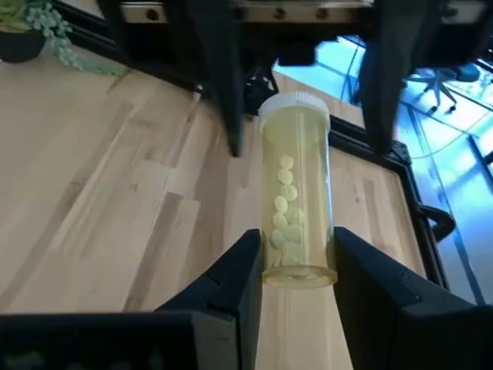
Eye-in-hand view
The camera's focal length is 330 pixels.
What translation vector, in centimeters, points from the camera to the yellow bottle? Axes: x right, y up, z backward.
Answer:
(1.0, 2.2, -11.7)
